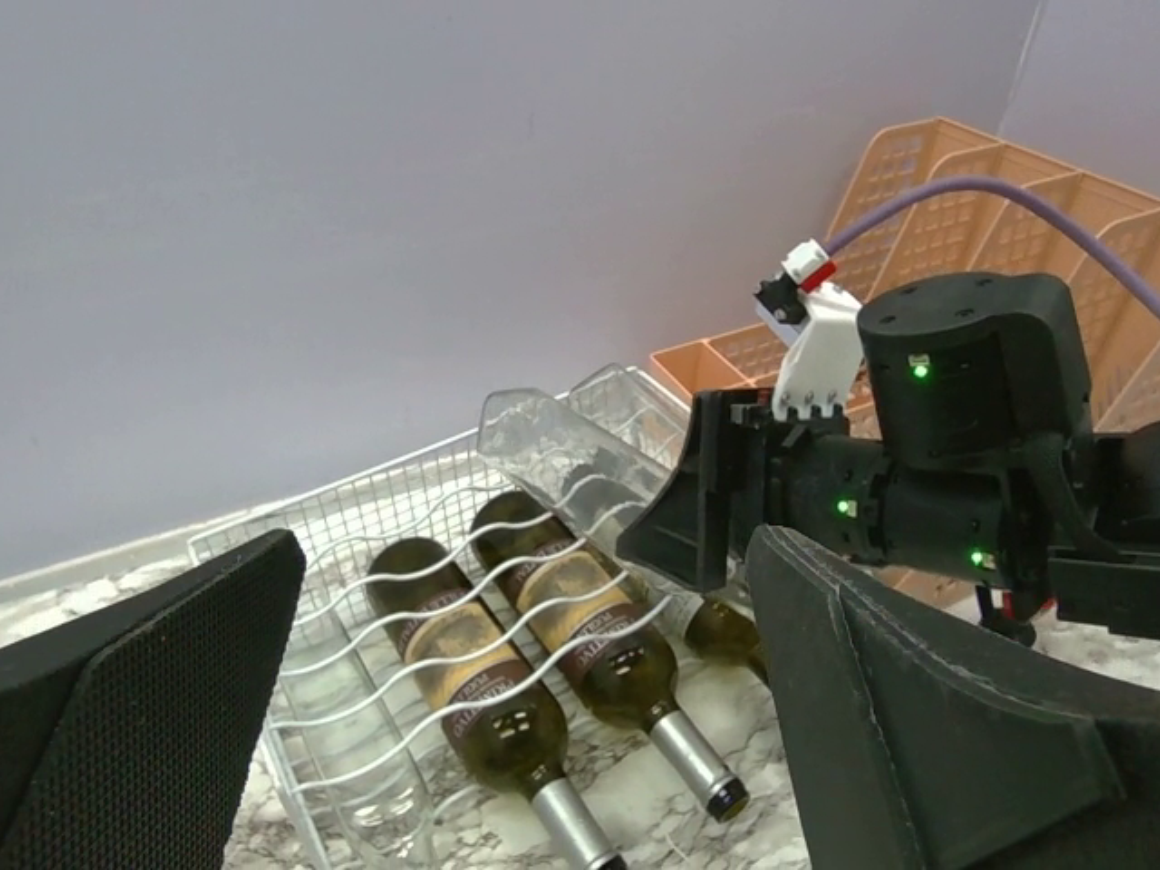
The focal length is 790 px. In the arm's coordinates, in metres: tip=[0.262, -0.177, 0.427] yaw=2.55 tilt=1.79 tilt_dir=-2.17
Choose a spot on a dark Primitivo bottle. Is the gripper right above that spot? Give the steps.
Dark Primitivo bottle: pixel (504, 734)
Going straight down, the gripper lands: below the picture
Error right in the picture ≈ -0.027 m
Error up in the picture ≈ 0.173 m
Picture right, in the arm's axes = (cos(yaw), sin(yaw)) = (cos(2.55), sin(2.55)) = (-0.830, 0.558)
Picture up, in the arm's axes = (-sin(yaw), cos(yaw)) = (-0.558, -0.830)
Move = error right × picture right + error up × picture up = -0.027 × (-0.830, 0.558) + 0.173 × (-0.558, -0.830) = (-0.074, -0.159) m
Goal = tip + move = (0.262, -0.177) + (-0.074, -0.159) = (0.188, -0.336) m
Length of the move = √((-0.074)² + (-0.159)²) = 0.175 m
Lined up (within 0.02 m)? 0.175 ≥ 0.02, so no
